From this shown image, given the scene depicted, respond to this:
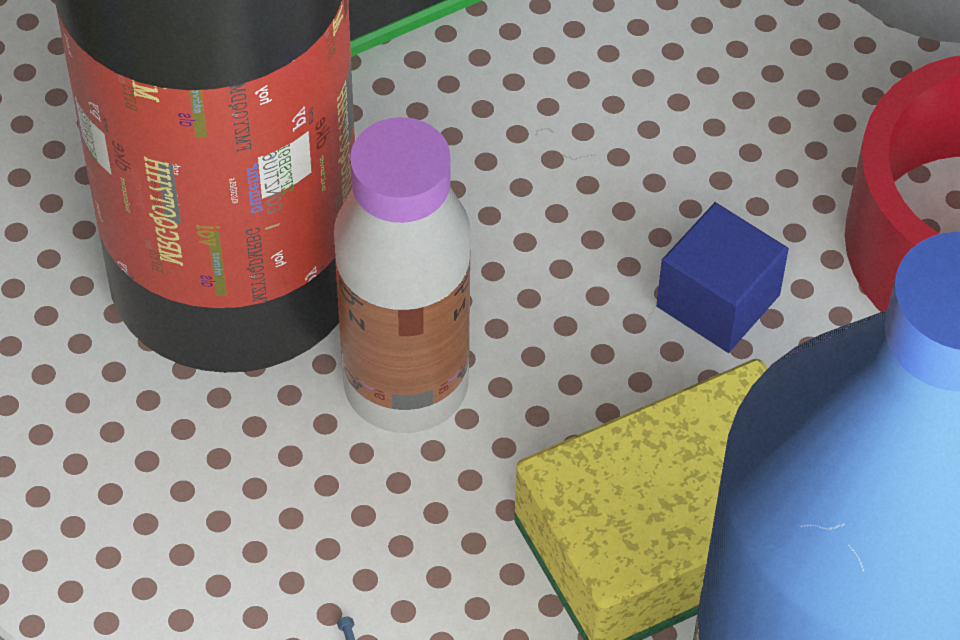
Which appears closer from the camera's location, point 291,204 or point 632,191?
point 291,204

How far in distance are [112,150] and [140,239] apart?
0.141ft

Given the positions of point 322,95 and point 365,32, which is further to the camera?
point 365,32

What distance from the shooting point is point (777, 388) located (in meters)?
0.622

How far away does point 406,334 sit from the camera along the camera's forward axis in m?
0.852

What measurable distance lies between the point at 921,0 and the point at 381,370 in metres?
0.258

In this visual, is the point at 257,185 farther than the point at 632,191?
No

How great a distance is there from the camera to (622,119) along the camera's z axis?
976 mm

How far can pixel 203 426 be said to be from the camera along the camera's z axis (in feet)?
2.966

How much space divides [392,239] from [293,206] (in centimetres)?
4.6

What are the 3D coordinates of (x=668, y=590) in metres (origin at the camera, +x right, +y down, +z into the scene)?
(0.059, 0.084, 0.840)

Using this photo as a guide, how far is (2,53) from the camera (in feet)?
3.249

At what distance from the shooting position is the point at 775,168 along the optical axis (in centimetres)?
96.5

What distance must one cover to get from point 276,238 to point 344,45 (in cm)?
7.1

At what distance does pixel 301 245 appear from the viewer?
0.869 metres

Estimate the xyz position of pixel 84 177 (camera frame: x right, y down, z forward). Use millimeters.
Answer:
(-141, -51, 960)

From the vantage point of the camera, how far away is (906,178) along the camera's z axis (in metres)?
0.963
